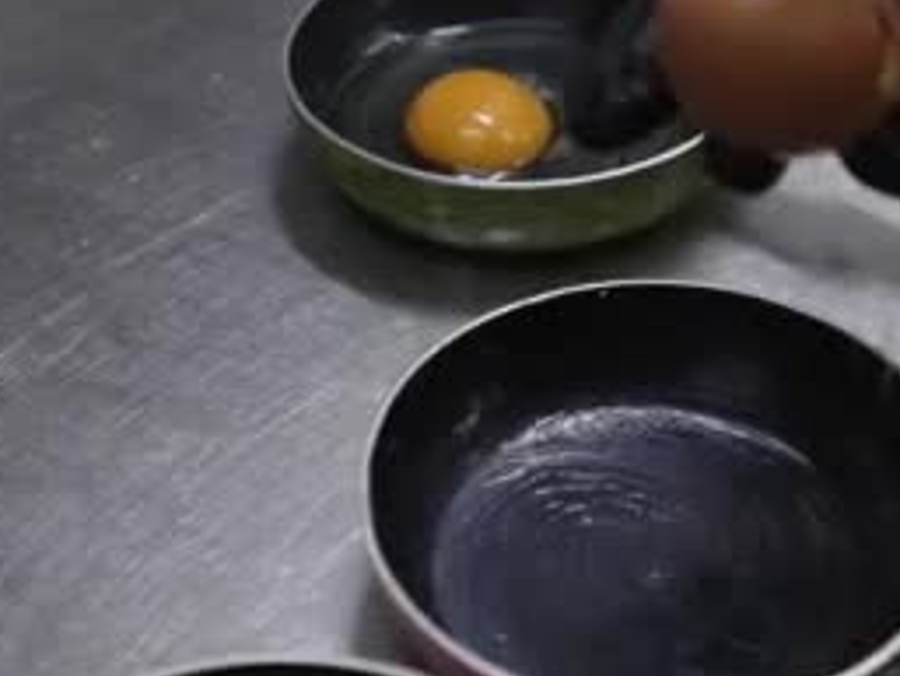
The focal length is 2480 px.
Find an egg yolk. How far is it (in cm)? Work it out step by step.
Pixel: (478, 124)
Endpoints: (407, 120), (551, 127)
Apparent span = √((551 - 407)² + (127 - 120)²) = 144 px
Actual span ≈ 3.8 cm
Distance = focal length × actual span / apparent span = 2480 × 3.8 / 144 = 65.4 cm
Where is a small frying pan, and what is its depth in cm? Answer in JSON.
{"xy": [677, 523], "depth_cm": 58.3}
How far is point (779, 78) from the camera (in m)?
0.492
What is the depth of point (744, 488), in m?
0.591
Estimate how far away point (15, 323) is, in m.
0.647
